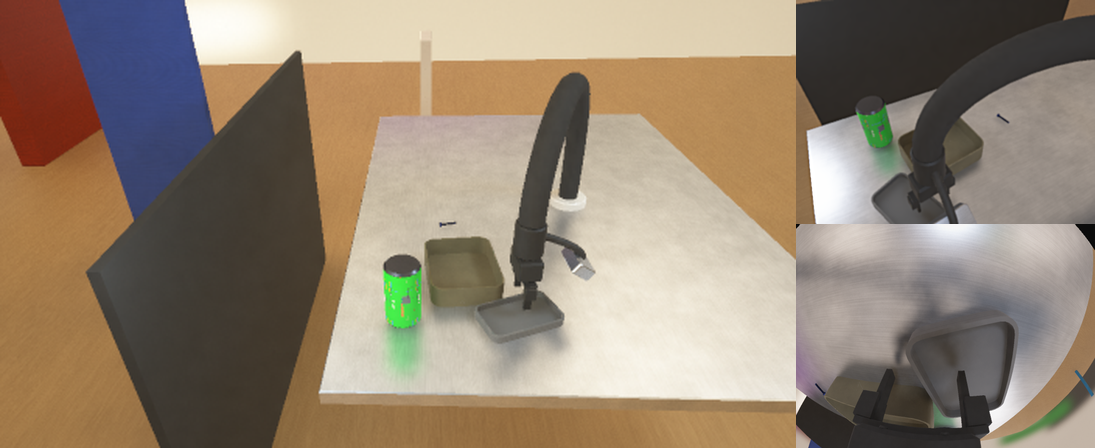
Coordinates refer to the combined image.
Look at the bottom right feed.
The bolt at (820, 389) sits 0.304 metres from the gripper's fingertips.
